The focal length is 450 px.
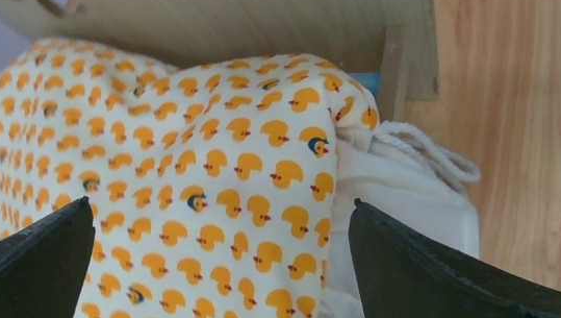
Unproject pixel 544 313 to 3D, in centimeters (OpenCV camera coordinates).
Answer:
(3.7, 2.2, 6.9)

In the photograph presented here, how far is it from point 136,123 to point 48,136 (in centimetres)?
7.1

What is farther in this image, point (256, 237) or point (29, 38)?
point (29, 38)

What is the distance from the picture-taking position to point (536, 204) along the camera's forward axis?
36.4 centimetres

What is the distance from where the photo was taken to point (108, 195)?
28.0 centimetres

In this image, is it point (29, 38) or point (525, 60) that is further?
point (29, 38)

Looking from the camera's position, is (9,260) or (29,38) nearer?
(9,260)

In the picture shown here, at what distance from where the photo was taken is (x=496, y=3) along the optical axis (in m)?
0.424

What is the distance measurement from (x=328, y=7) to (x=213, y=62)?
14.4 centimetres

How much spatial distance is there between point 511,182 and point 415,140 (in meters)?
0.130

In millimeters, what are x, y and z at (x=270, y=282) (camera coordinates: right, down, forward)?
(-6, 63, 234)

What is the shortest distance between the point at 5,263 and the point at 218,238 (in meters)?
0.166

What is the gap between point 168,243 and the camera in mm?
253

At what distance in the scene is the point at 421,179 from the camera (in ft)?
0.823

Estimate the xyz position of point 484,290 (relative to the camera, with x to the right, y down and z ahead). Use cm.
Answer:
(3.5, 2.3, 8.3)

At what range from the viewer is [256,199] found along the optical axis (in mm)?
240

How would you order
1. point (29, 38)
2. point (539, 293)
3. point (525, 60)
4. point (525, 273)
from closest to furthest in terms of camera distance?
point (539, 293) → point (525, 273) → point (525, 60) → point (29, 38)

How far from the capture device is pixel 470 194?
1.248ft

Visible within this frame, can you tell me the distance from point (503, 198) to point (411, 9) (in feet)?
0.568

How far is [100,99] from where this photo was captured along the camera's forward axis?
32.0cm

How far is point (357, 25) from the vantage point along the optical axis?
32.1cm

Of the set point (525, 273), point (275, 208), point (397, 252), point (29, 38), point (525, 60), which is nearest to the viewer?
point (397, 252)

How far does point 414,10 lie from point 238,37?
0.450 feet
